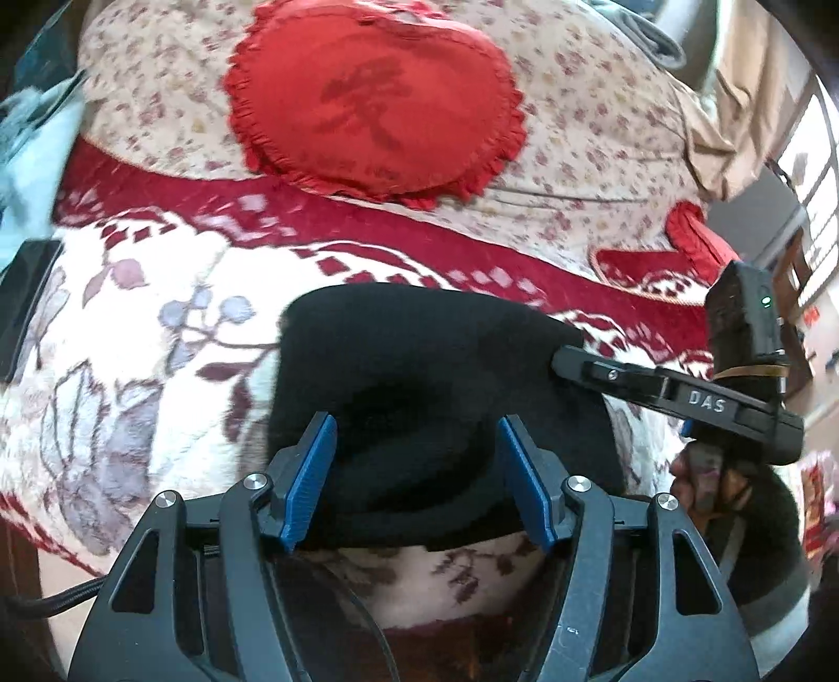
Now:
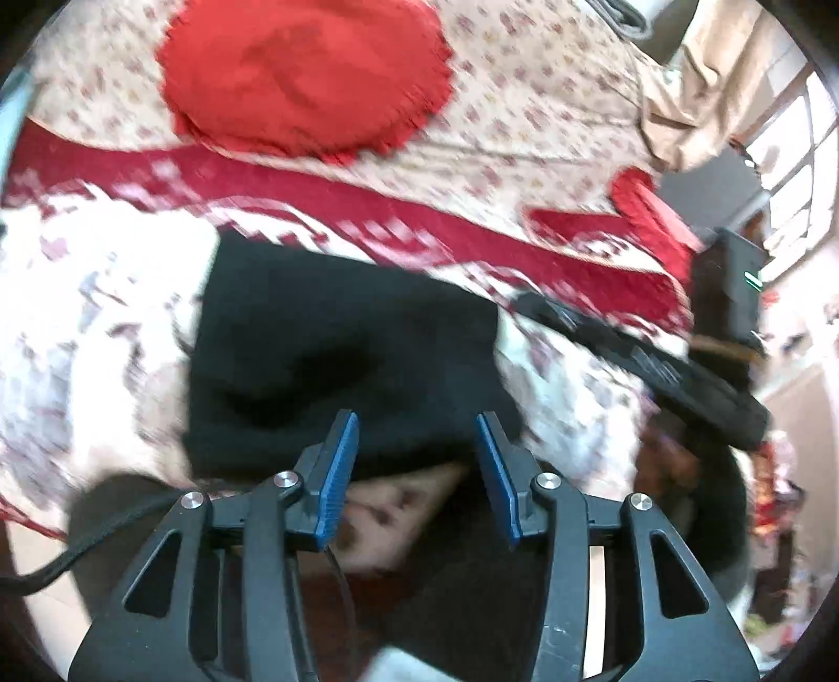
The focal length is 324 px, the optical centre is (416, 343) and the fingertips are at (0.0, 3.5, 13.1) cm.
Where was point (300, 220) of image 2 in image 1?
[407, 262]
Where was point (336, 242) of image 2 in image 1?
[443, 285]
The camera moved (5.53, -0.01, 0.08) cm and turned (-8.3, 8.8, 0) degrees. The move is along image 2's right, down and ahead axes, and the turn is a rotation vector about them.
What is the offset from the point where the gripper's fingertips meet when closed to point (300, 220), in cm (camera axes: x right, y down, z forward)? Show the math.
In image 1: (407, 262)
Lens distortion: too large to triangulate
Depth ≈ 27.1 cm
Right of the camera ≈ -10.8 cm
Down from the camera ≈ -11.5 cm
From the fingertips = (right, down, depth) − fingertips = (-10.8, -11.5, 27.1) − (0.0, 3.5, 13.1) = (-10.8, -15.0, 14.0) cm
Between the fingers? no
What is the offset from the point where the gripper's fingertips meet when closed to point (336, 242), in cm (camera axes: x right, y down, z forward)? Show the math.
In image 1: (443, 285)
Lens distortion: too large to triangulate
Depth ≈ 27.9 cm
Right of the camera ≈ -7.3 cm
Down from the camera ≈ -9.3 cm
From the fingertips = (right, down, depth) − fingertips = (-7.3, -9.3, 27.9) − (0.0, 3.5, 13.1) = (-7.3, -12.8, 14.8) cm
Between the fingers? no
